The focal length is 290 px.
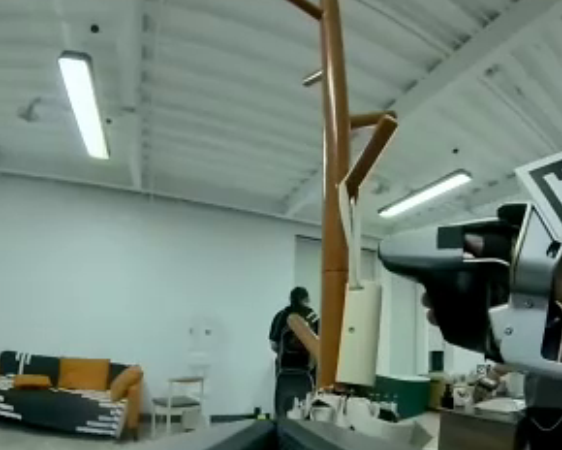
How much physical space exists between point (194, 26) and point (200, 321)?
13.182 ft

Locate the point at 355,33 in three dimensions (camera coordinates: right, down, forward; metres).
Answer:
(0.656, -1.728, 2.441)

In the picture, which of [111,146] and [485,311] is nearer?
[485,311]

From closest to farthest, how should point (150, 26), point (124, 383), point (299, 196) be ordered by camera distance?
point (150, 26) → point (124, 383) → point (299, 196)

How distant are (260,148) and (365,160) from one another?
4.01 meters

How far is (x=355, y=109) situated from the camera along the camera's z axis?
3.36m

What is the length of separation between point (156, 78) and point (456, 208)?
5.31 m

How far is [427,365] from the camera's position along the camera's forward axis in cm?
582.5

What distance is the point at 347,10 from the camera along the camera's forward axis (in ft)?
7.34

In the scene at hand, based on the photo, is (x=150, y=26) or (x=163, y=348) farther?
(x=163, y=348)

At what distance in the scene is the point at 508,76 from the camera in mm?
2541

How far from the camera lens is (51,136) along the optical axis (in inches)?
140.18

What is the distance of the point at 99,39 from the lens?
2345 millimetres

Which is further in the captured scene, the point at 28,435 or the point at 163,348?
the point at 163,348

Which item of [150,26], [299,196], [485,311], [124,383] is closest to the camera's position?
[485,311]

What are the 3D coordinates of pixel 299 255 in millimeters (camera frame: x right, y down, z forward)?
(366, 588, 5755)

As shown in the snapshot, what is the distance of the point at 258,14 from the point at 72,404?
4856 millimetres

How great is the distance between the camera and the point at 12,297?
358.7 centimetres

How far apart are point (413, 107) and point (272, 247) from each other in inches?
134.39

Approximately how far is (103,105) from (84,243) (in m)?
2.37

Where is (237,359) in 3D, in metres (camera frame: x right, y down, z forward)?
(-0.735, 2.236, 4.489)

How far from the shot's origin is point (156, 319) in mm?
4299

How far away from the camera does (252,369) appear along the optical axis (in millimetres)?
4513
